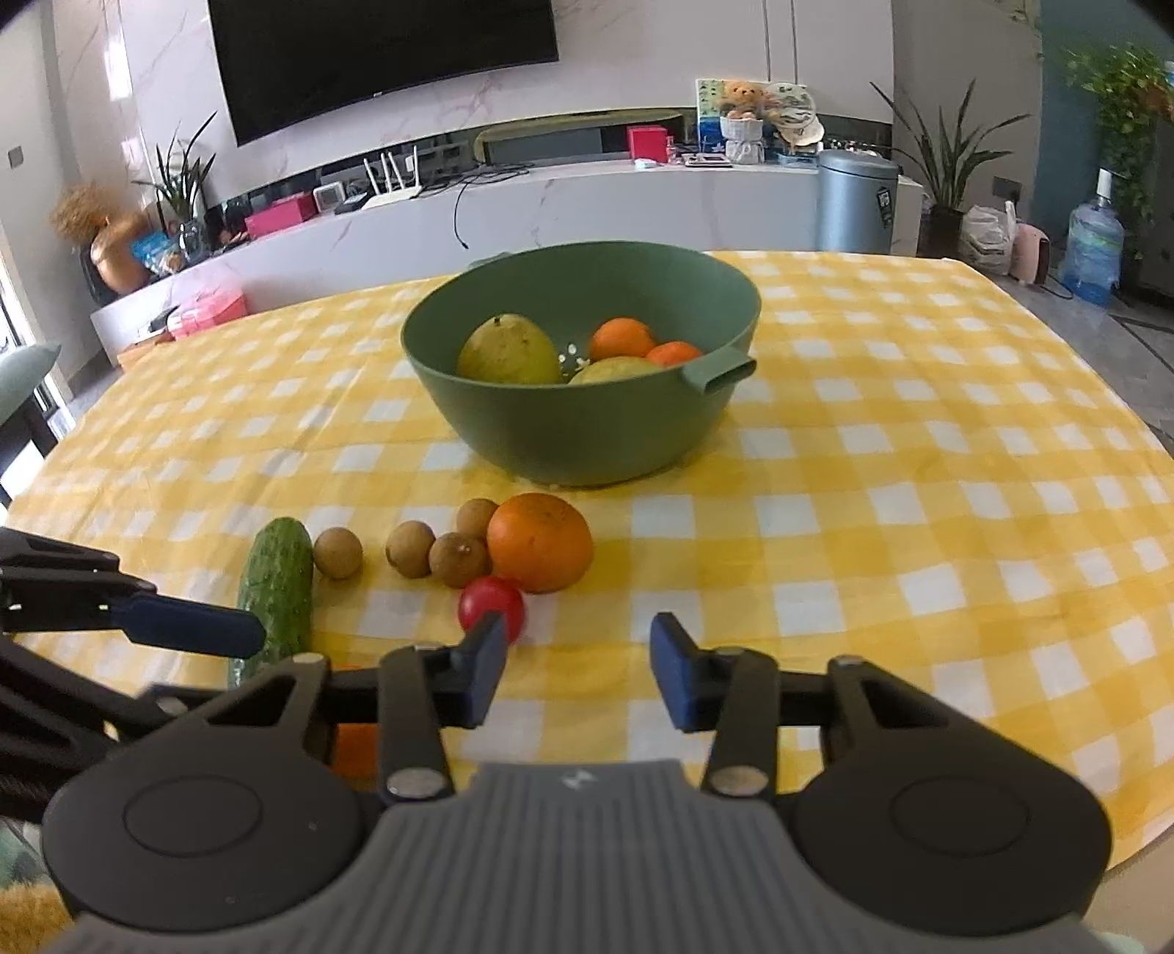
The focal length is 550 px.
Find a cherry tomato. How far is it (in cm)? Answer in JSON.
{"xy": [486, 594], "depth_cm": 22.0}
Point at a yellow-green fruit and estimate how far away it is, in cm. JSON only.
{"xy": [507, 349], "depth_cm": 28.9}
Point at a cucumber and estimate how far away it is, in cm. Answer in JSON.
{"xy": [275, 591], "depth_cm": 21.5}
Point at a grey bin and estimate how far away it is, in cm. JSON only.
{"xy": [858, 183], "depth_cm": 120.3}
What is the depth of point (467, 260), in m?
1.662
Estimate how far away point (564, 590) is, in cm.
24.4
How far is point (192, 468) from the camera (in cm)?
35.6
